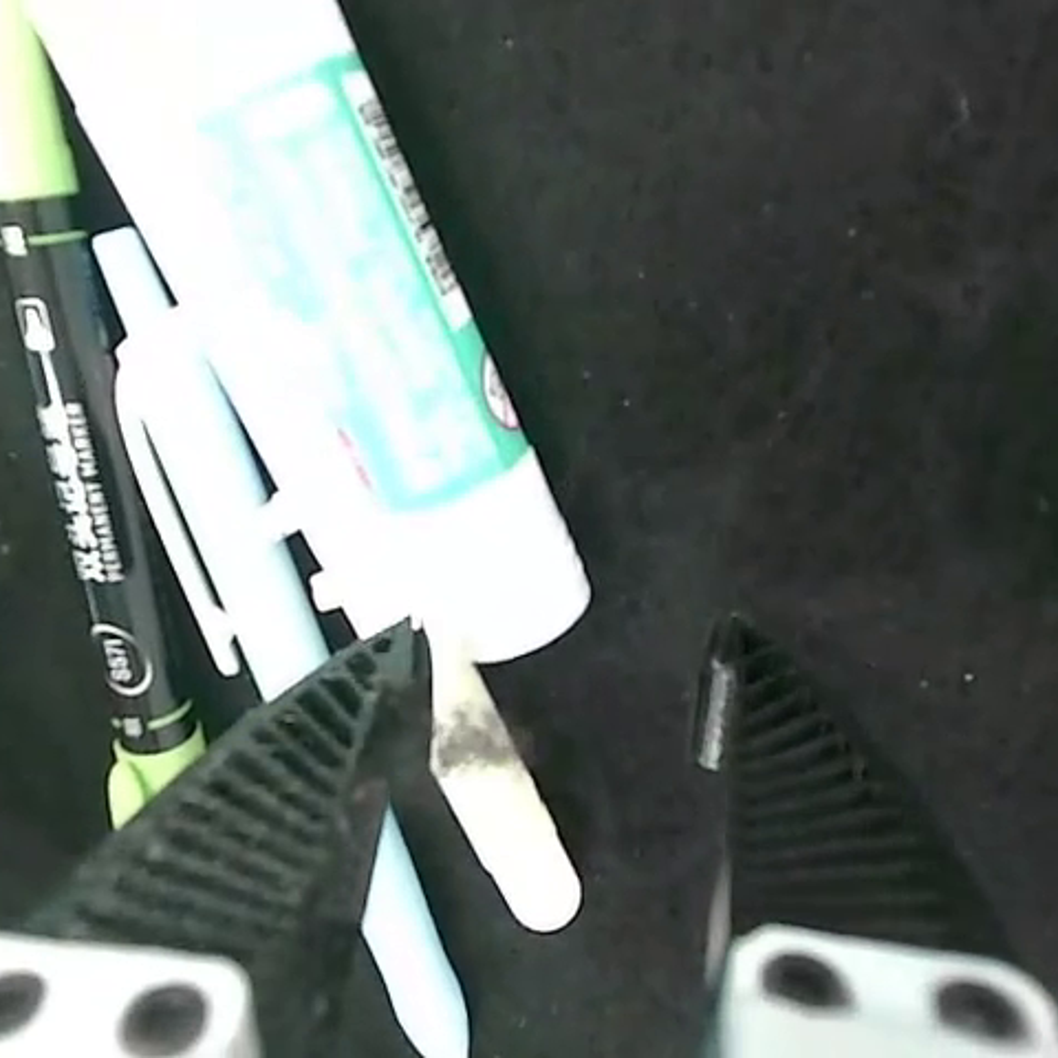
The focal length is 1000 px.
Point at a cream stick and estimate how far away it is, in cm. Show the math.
Pixel: (481, 818)
Endpoints: (445, 798), (523, 761)
Apparent span = √((523 − 445)² + (798 − 761)²) = 86 px
Real span ≈ 1.3 cm
Depth = focal length × real span / apparent span = 1000 × 1.3 / 86 = 15.1 cm
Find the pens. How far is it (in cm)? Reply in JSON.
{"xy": [230, 554], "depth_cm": 13.0}
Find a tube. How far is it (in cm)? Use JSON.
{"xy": [340, 289], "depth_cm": 10.8}
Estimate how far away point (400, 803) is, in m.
0.16
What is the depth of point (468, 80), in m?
0.11
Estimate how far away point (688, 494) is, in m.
0.13
